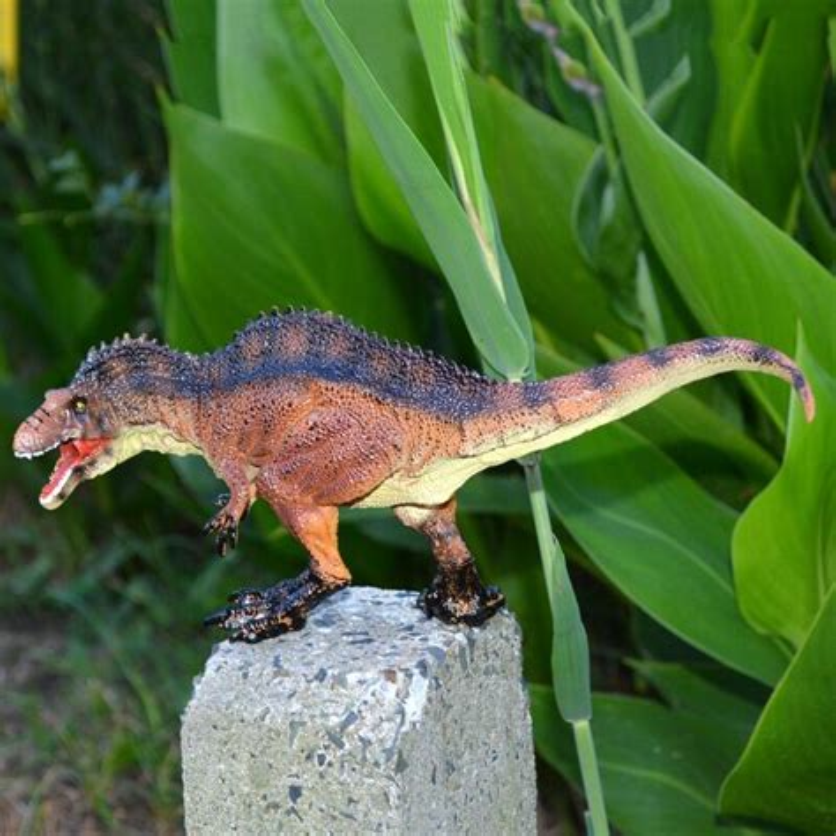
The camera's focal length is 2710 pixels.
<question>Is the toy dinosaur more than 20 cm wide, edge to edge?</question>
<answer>no</answer>
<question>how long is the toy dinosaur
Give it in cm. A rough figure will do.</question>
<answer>30 cm</answer>
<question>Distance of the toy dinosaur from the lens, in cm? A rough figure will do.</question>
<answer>101 cm</answer>
